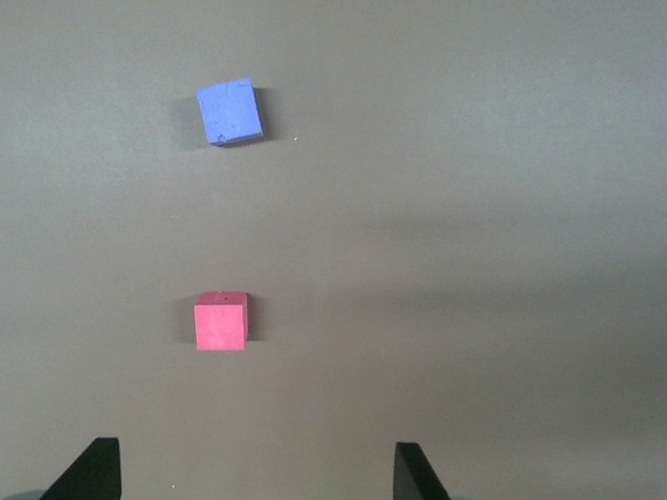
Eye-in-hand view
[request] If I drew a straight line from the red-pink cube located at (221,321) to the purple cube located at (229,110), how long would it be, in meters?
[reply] about 0.245 meters
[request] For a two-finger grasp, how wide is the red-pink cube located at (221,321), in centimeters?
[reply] about 6.6 centimeters
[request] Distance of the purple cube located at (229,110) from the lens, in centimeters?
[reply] about 51.2 centimeters
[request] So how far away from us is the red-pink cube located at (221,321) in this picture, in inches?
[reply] about 22.6 inches
